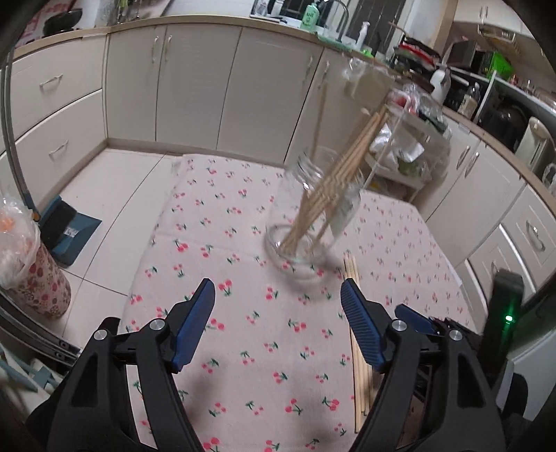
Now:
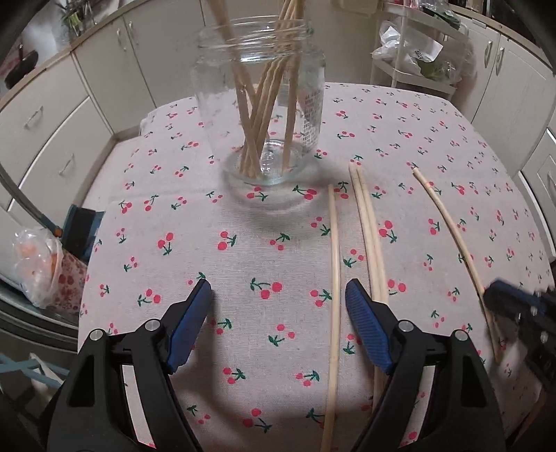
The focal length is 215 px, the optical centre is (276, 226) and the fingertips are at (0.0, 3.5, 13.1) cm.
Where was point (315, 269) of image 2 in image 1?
[324, 319]
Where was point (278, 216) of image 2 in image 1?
[303, 284]
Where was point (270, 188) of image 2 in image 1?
[296, 264]
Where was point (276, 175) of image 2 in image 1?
[300, 256]
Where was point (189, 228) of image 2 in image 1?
[244, 281]
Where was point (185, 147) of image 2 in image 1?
[230, 211]
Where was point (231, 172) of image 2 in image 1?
[269, 246]
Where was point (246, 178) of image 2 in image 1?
[282, 253]
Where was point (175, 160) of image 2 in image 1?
[223, 219]
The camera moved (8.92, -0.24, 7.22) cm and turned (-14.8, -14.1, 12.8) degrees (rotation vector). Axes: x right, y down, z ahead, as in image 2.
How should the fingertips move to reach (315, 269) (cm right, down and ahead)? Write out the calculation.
Match in image 1: (324, 319)
Lens distortion: too large to triangulate
Depth by eye ≈ 12.7 cm
Right of the camera = (x - centre x) * depth / focal length = (315 - 276) * 12.7 / 215 = 2.3 cm
Down from the camera = (y - centre y) * depth / focal length = (269 - 226) * 12.7 / 215 = 2.5 cm
Offset = (right, down, depth) - fingertips = (2.3, 2.5, 12.7) - (0.0, 3.5, 13.1) = (2.3, -1.0, -0.4) cm
Is that point where the fingertips would close? maybe
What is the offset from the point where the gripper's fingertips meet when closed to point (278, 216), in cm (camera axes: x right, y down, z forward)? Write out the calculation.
Match in image 1: (303, 284)
Lens distortion: small
With the camera's turn undone = (303, 284) rotated by (14.8, 14.1, -12.8) degrees = (364, 216)
Parallax in x = 364 - 278 = 86 px
Pixels from centre = 364 - 276 = 88 px
Depth = (focal length * move right - pixels from centre * move ahead) / parallax = (215 * 8.92 - 88 * 7.22) / 86 = (1917.8 - 635.36) / 86 = 1282.44 / 86 = 14.9 cm
Right of the camera = (x - centre x) * depth / focal length = (278 - 276) * 14.9 / 215 = 0.1 cm
Down from the camera = (y - centre y) * depth / focal length = (216 - 226) * 14.9 / 215 = -0.7 cm
Offset = (right, down, depth) - fingertips = (0.1, -0.7, 14.9) - (0.0, 3.5, 13.1) = (0.1, -4.2, 1.8) cm
Is that point where the fingertips would close? no
